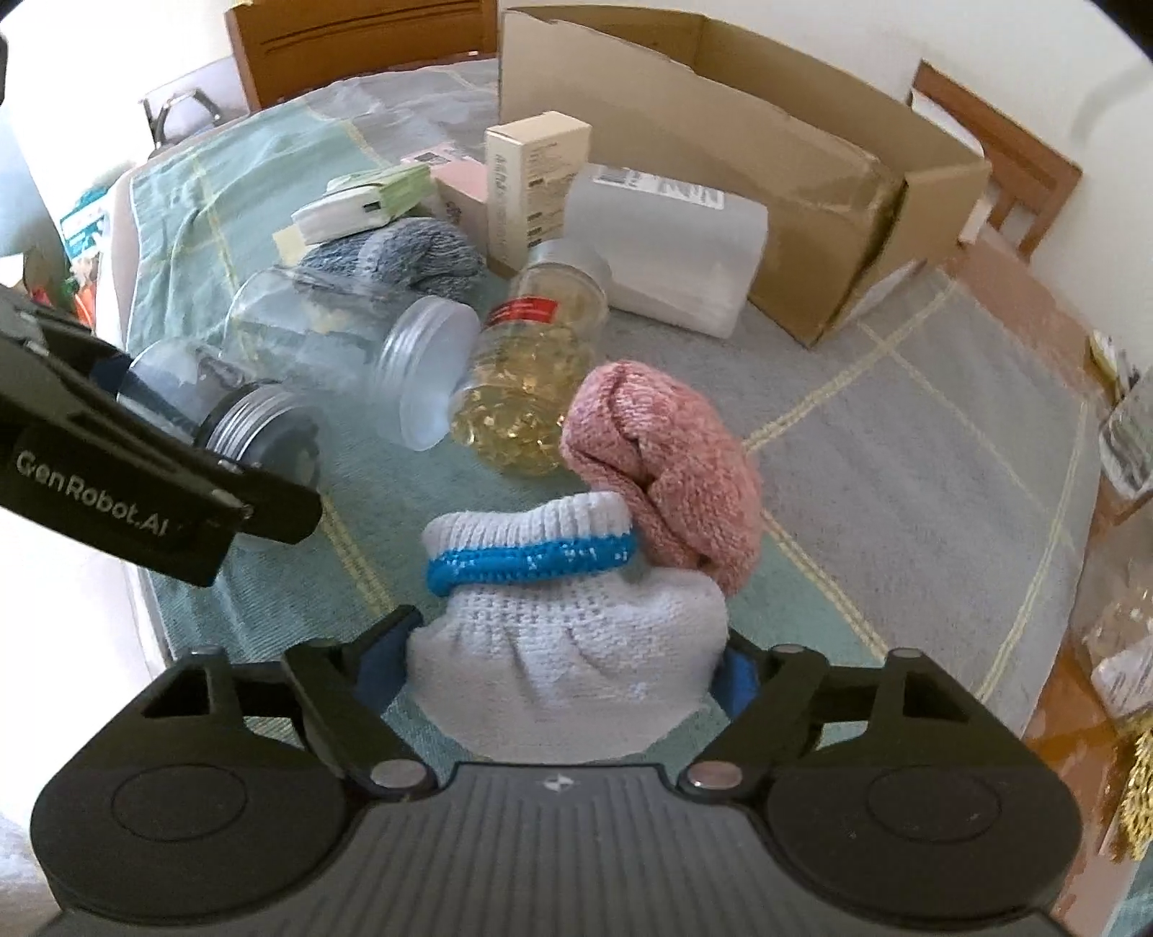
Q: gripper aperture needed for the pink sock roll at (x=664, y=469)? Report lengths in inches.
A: 1.2 inches
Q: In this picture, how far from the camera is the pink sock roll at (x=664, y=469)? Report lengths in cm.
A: 11.6 centimeters
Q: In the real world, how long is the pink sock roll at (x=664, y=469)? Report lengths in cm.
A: 6.1 centimeters
